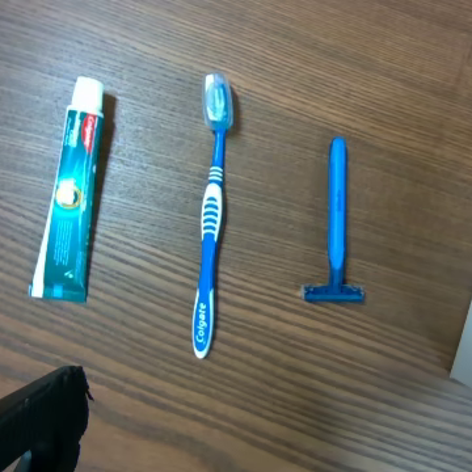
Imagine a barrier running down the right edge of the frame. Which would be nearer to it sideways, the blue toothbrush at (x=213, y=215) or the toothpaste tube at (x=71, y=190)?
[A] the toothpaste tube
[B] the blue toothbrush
[B]
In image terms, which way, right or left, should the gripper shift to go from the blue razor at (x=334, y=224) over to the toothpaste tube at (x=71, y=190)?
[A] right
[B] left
[B]
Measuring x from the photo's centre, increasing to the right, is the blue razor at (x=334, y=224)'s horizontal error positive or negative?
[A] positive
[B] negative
[A]
